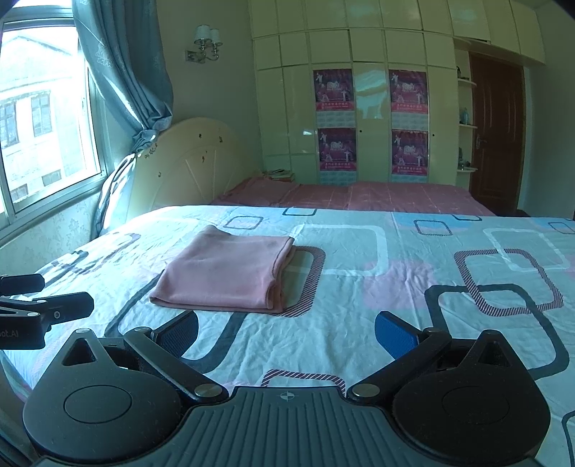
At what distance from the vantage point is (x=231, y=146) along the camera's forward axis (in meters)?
2.02

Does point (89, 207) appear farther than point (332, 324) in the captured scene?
Yes

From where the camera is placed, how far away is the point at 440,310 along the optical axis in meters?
0.39

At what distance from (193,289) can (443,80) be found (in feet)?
9.33

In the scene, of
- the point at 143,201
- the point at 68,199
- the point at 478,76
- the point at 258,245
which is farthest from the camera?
the point at 478,76

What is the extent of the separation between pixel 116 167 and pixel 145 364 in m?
1.36

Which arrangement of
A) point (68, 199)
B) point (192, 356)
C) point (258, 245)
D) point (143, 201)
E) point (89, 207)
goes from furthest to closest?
point (143, 201)
point (89, 207)
point (68, 199)
point (258, 245)
point (192, 356)

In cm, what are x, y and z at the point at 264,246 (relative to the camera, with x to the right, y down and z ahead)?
(-5.3, -0.4, 60.2)

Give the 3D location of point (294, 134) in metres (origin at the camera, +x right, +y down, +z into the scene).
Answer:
(0.064, -1.190, 2.626)

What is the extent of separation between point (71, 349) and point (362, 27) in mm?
2955

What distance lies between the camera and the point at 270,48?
2.20 m

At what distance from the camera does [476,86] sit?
2.01 metres

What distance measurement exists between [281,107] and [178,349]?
9.323 ft

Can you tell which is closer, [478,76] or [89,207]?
[89,207]

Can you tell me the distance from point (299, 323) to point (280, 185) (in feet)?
6.36

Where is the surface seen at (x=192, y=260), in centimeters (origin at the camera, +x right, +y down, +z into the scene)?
(-19.5, 2.6, 52.6)

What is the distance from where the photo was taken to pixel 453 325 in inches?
14.16

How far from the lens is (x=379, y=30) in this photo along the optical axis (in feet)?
6.09

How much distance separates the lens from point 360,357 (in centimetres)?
33.3

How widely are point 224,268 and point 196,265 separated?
0.06 m

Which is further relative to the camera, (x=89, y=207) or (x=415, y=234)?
(x=89, y=207)

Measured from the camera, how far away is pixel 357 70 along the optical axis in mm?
2143

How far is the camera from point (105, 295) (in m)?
0.49
